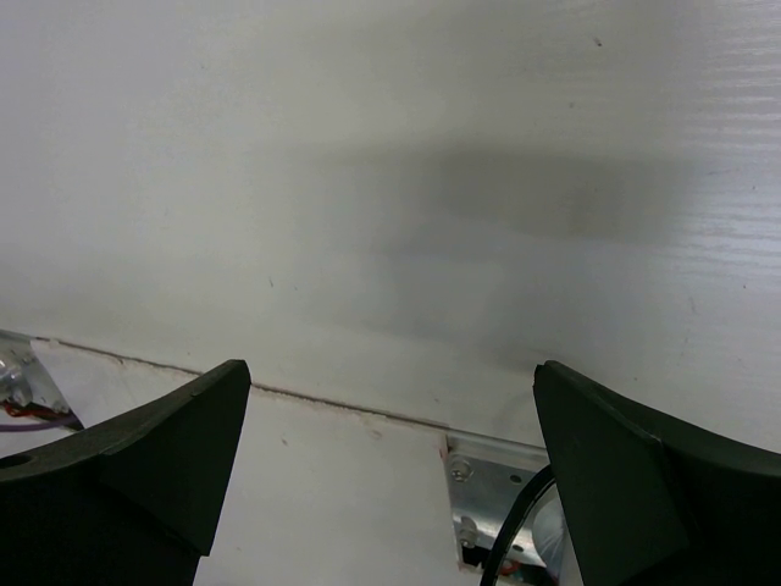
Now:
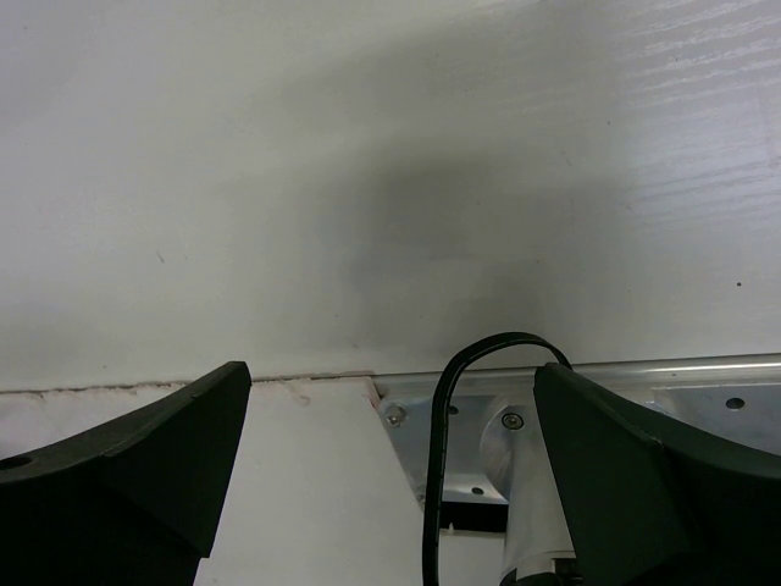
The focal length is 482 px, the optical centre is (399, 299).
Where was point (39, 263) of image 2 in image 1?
[154, 255]
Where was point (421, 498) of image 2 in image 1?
[466, 546]
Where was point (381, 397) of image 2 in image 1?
[449, 449]
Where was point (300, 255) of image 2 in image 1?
[408, 315]
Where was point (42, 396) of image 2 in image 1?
[122, 362]
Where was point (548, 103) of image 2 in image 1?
[689, 255]
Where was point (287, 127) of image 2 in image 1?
[430, 209]
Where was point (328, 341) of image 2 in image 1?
[412, 390]
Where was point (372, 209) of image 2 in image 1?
[491, 296]
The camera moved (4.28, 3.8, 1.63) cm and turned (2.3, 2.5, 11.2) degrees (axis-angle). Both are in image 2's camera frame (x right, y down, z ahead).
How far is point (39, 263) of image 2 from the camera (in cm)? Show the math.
Match in image 1: (154, 255)
Lens distortion: small
Corrected for the turn = (154, 255) rotated by (-2.3, -2.5, -11.2) degrees = (125, 325)
Disparity in x = 125 − 39 = 86 px
Pixels from centre = 125 − 399 = -274 px
Depth = (focal length × move right − pixels from centre × move ahead) ÷ disparity = (482 × 4.28 − (-274) × 1.63) ÷ 86 = (2062.96 − (-446.62)) ÷ 86 = 2509.58 ÷ 86 = 29.2 cm
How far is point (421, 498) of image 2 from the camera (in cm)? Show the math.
Match in image 1: (466, 546)
Lens distortion: small
Corrected for the turn = (466, 546) rotated by (-2.3, -2.5, -11.2) degrees = (495, 553)
Disparity in x = 495 − 421 = 74 px
Pixels from centre = 495 − 399 = 96 px
Depth = (focal length × move right − pixels from centre × move ahead) ÷ disparity = (482 × 4.28 − 96 × 1.63) ÷ 74 = (2062.96 − 156.48) ÷ 74 = 1906.48 ÷ 74 = 25.8 cm
